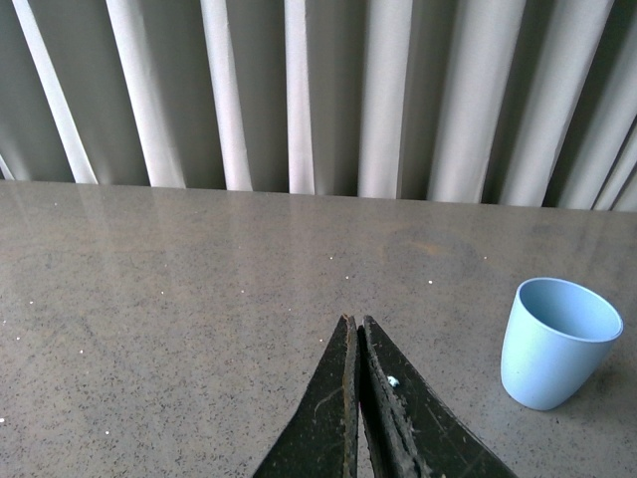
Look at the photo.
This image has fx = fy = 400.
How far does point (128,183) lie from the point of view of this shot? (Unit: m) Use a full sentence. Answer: Point (128,183) is at a depth of 0.796 meters.
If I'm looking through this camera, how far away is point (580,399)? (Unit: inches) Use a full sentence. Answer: Point (580,399) has a depth from the camera of 14.5 inches.
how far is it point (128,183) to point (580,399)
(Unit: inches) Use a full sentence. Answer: The Euclidean distance from point (128,183) to point (580,399) measures 31.7 inches.
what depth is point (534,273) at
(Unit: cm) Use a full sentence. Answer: The distance from the camera to point (534,273) is 54.0 centimeters.
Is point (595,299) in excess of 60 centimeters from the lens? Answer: no
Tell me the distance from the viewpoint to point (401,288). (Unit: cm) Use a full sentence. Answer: The depth of point (401,288) is 51.1 centimeters.
